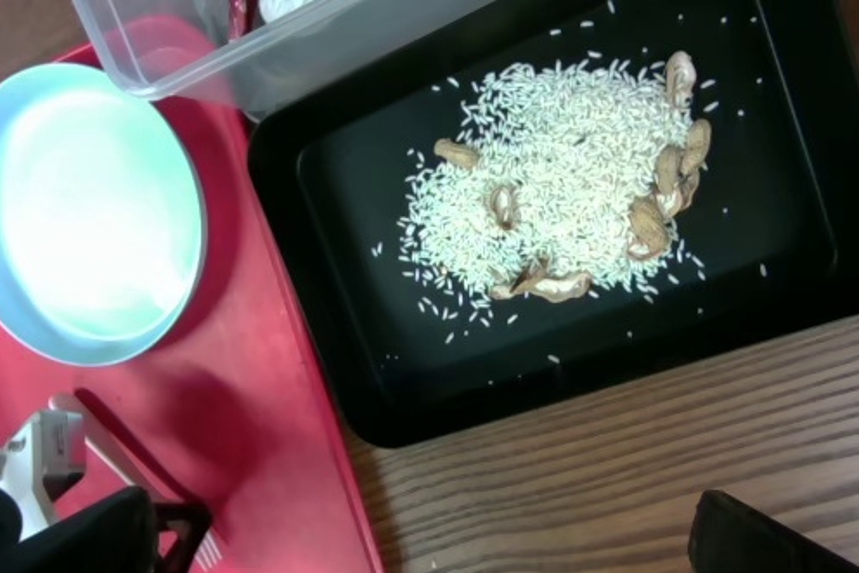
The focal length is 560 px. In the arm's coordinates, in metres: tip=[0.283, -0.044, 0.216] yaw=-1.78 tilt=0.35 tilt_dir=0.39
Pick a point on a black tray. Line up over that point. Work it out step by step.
Black tray: at (811, 224)
Going straight down, the gripper lands at: (505, 317)
Gap right in the picture ≈ 0.146 m
Gap up in the picture ≈ 0.051 m
Picture right, in the arm's axes = (cos(yaw), sin(yaw)) = (cos(-1.78), sin(-1.78)) = (-0.208, -0.978)
Picture up, in the arm's axes = (-sin(yaw), cos(yaw)) = (0.978, -0.208)
Move = gap right × picture right + gap up × picture up = 0.146 × (-0.208, -0.978) + 0.051 × (0.978, -0.208) = (0.020, -0.153) m
Goal = tip + move = (0.283, -0.044) + (0.020, -0.153) = (0.303, -0.197) m
Length of the move = √(0.020² + (-0.153)²) = 0.154 m
Lined up before the move (within 0.02 m)? 0.154 ≥ 0.02, so no
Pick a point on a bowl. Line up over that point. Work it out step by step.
Bowl: at (75, 189)
Going straight down, the gripper lands at: (505, 317)
Gap right in the picture ≈ -0.276 m
Gap up in the picture ≈ 0.072 m
Picture right, in the arm's axes = (cos(yaw), sin(yaw)) = (cos(-1.78), sin(-1.78)) = (-0.208, -0.978)
Picture up, in the arm's axes = (-sin(yaw), cos(yaw)) = (0.978, -0.208)
Move = gap right × picture right + gap up × picture up = -0.276 × (-0.208, -0.978) + 0.072 × (0.978, -0.208) = (0.128, 0.255) m
Goal = tip + move = (0.283, -0.044) + (0.128, 0.255) = (0.411, 0.211) m
Length of the move = √(0.128² + 0.255²) = 0.285 m
Lined up before the move (within 0.02 m)? 0.285 ≥ 0.02, so no
